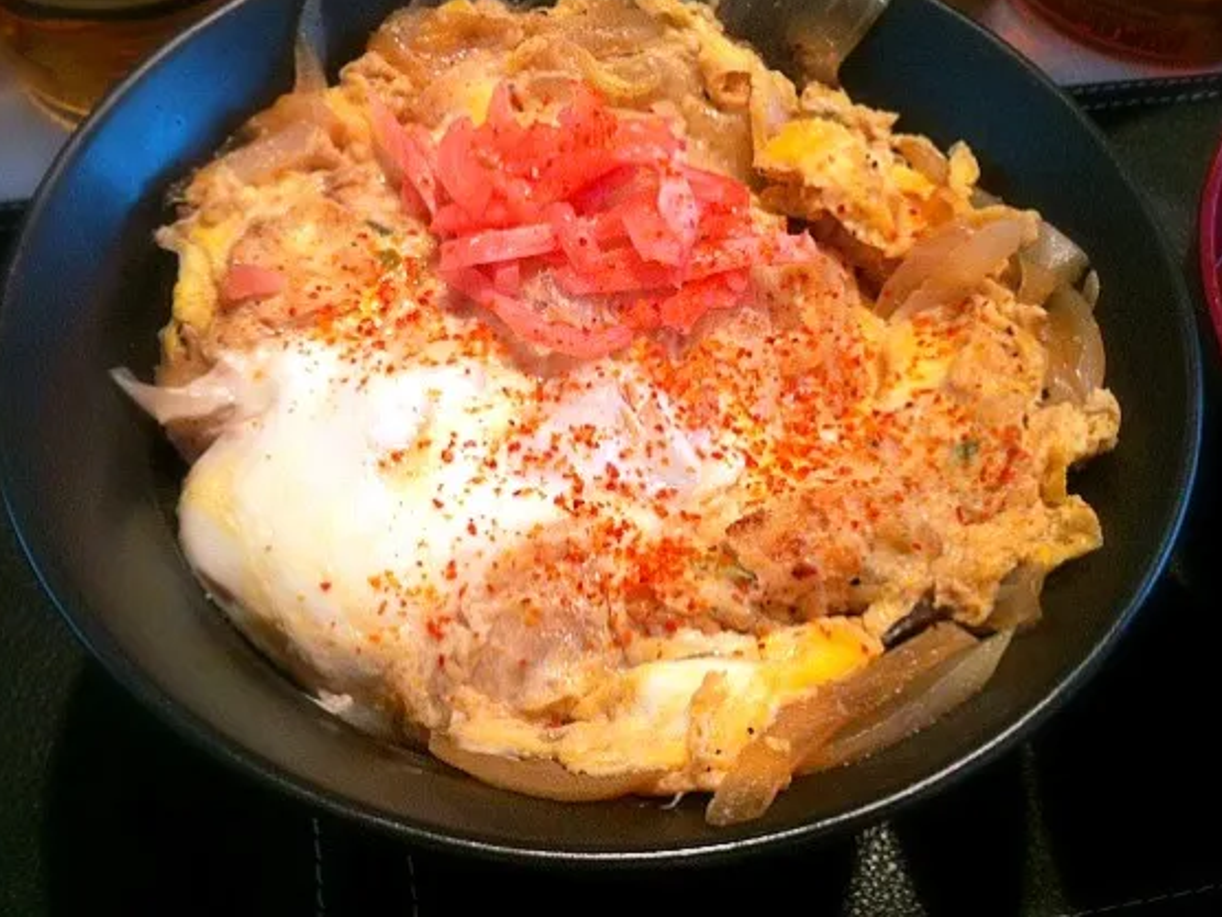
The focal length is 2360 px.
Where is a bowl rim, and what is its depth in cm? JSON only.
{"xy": [526, 852], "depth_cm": 31.6}
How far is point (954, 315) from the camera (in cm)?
38.7
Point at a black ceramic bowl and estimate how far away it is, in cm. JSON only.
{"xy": [126, 460], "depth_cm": 37.7}
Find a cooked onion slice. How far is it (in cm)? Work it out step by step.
Position in the image: (825, 722)
Opposite edges: (708, 810), (957, 625)
Apparent span = √((957 - 708)² + (810 - 625)²) = 310 px
Actual span ≈ 4.4 cm
Depth = focal length × actual span / apparent span = 2360 × 4.4 / 310 = 33.5 cm
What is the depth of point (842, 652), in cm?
35.0
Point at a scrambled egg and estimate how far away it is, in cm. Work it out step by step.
Position in the image: (616, 462)
Opposite edges: (161, 377), (1104, 449)
Apparent span = √((1104 - 161)² + (449 - 377)²) = 946 px
Actual span ≈ 14.7 cm
Depth = focal length × actual span / apparent span = 2360 × 14.7 / 946 = 36.7 cm
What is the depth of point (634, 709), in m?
0.346
